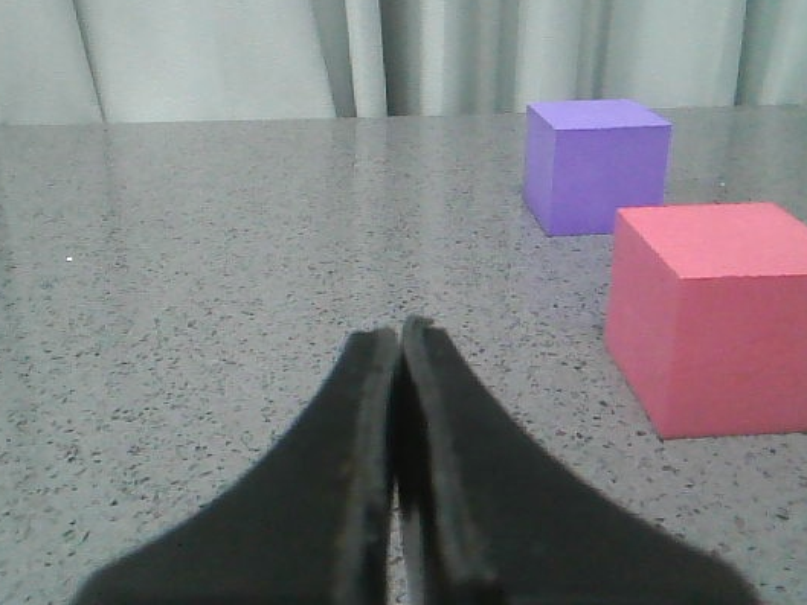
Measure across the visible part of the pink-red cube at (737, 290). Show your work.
Physical size ≈ 8.0 cm
Opposite edges: (735, 205), (741, 434)
Apparent size = √((741 - 735)² + (434 - 205)²) = 229 px
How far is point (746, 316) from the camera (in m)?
0.230
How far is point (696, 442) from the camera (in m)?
0.243
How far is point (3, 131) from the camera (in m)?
0.623
